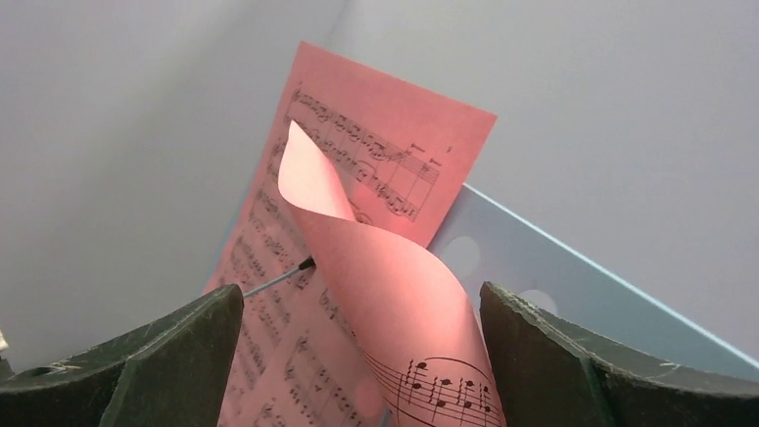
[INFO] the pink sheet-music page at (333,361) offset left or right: Left 0.015 meters.
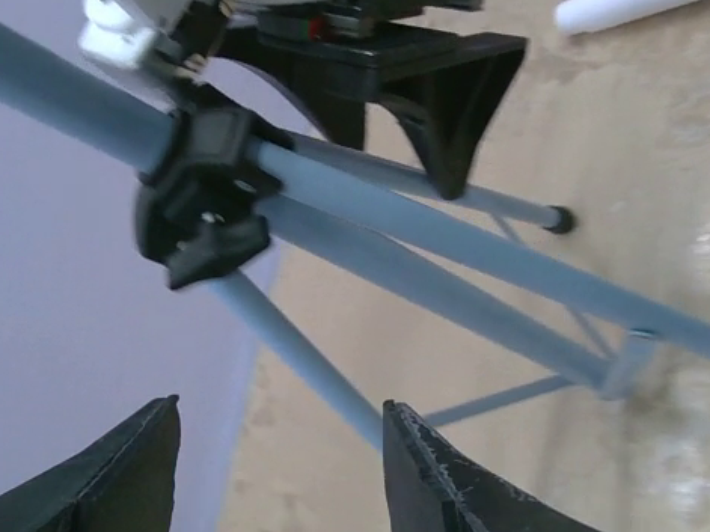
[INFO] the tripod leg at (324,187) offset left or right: Right 0.011 meters.
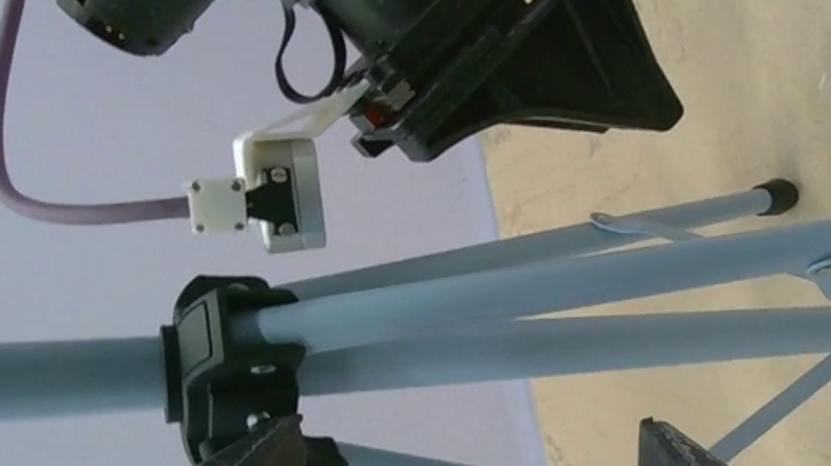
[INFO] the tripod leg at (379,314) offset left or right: Left 0.024 meters.
